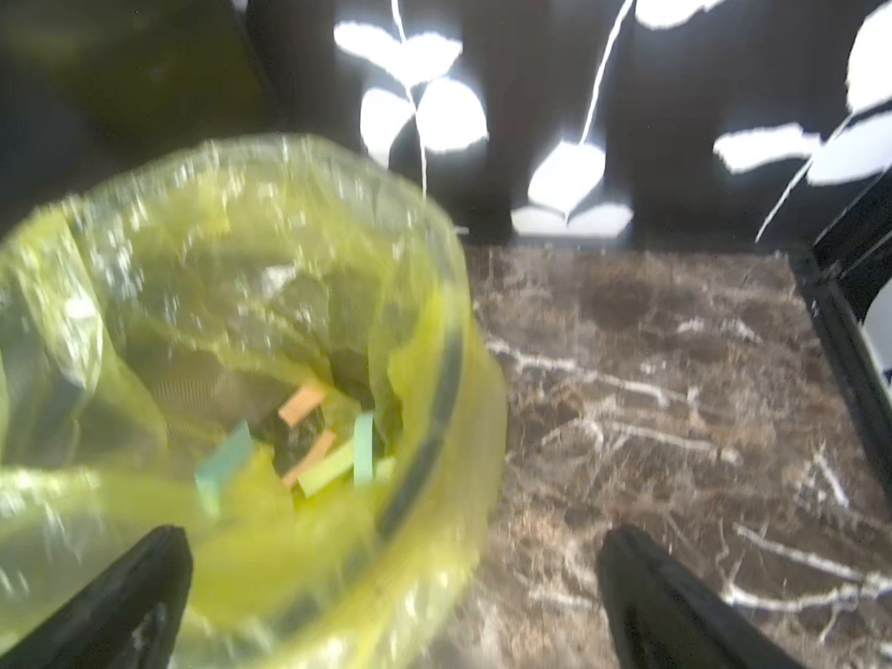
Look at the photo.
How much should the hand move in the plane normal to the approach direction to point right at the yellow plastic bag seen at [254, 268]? It's 0.099 m to the left and 0.026 m down.
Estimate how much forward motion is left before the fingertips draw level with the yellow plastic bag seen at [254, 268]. Close to 0.219 m.
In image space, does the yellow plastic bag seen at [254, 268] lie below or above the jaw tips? The yellow plastic bag seen at [254, 268] appears above the jaw tips in the shot.
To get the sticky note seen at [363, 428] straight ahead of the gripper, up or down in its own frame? For pointing at the sticky note seen at [363, 428], the required vertical shift in the gripper's own frame is down.
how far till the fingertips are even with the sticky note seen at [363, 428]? Around 0.224 m forward.
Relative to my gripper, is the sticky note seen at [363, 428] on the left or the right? Left, I think.
